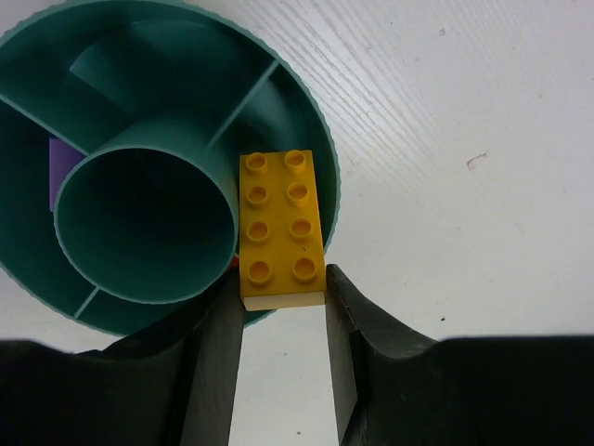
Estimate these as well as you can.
Where along the depth axis is pixel (543, 182), counting from the camera (m)? Digits only.
Answer:
0.285
Need the farther of pixel (465, 244) and pixel (103, 127) from the camera.
Answer:
pixel (465, 244)
I'm trying to tell which is farther from the camera, pixel (126, 315) or pixel (559, 39).
Answer:
pixel (559, 39)
Say the depth of pixel (146, 222). (Unit: m) Digits only.
Answer:
0.182
